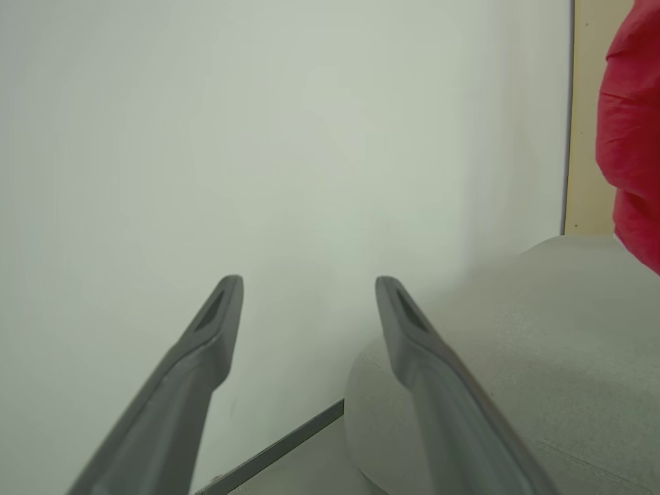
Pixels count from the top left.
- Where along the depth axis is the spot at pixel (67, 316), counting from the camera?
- 51.4 centimeters
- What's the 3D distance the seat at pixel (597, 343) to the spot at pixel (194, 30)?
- 84.2 centimeters
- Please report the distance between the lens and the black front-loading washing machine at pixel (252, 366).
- There isn't a black front-loading washing machine in this view.
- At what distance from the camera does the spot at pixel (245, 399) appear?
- 73.4 centimeters
